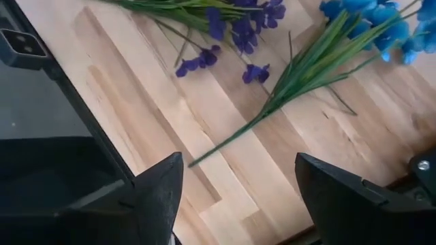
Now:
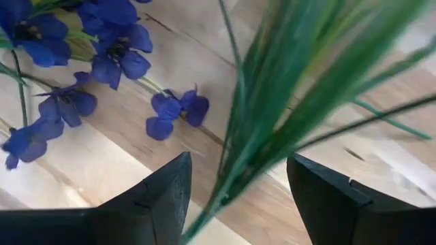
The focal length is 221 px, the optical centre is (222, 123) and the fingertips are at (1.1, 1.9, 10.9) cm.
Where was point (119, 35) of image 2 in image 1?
[246, 36]
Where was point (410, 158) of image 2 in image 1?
[347, 123]
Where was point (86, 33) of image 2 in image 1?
[234, 31]
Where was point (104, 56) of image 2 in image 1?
[241, 41]
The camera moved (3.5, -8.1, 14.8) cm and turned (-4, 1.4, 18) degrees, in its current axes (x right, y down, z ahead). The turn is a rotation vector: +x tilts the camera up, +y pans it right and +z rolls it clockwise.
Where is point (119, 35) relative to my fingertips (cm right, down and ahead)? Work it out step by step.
Same point in image 1: (246, 36)
Lens distortion: small
With the camera's turn undone = (246, 36) rotated by (4, -1.4, -18) degrees = (210, 16)
Shift in x = 210 - 119 = 91 px
Pixels from centre = 210 - 222 = -12 px
Depth = (focal length × move right - pixels from centre × move ahead) / shift = (221 × 3.5 - (-12) × 14.8) / 91 = (773.5 - (-177.6)) / 91 = 951.1 / 91 = 10.5 cm
Right of the camera = (x - centre x) × depth / focal length = (119 - 222) × 10.5 / 221 = -4.9 cm
Down from the camera = (y - centre y) × depth / focal length = (35 - 123) × 10.5 / 221 = -4.2 cm
From the fingertips = (right, down, depth) - fingertips = (-4.9, -4.2, 10.5) - (1.1, 1.9, 10.9) = (-6.0, -6.1, -0.4) cm
Would the fingertips close on that exact spot? no
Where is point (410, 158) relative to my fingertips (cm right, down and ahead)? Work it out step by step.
Same point in image 1: (347, 123)
Lens distortion: small
With the camera's turn undone = (347, 123) rotated by (4, -1.4, -18) degrees = (333, 70)
Shift in y = 70 - 158 = -88 px
Pixels from centre = 70 - 123 = -53 px
Depth = (focal length × move down - pixels from centre × move ahead) / shift = (221 × (-8.1) - (-53) × 14.8) / (-88) = (-1790.1 - (-784.4)) / (-88) = -1005.7 / (-88) = 11.4 cm
Right of the camera = (x - centre x) × depth / focal length = (410 - 222) × 11.4 / 221 = 9.7 cm
Down from the camera = (y - centre y) × depth / focal length = (158 - 123) × 11.4 / 221 = 1.8 cm
From the fingertips = (right, down, depth) - fingertips = (9.7, 1.8, 11.4) - (1.1, 1.9, 10.9) = (8.6, -0.1, 0.5) cm
Would the fingertips close on that exact spot? no
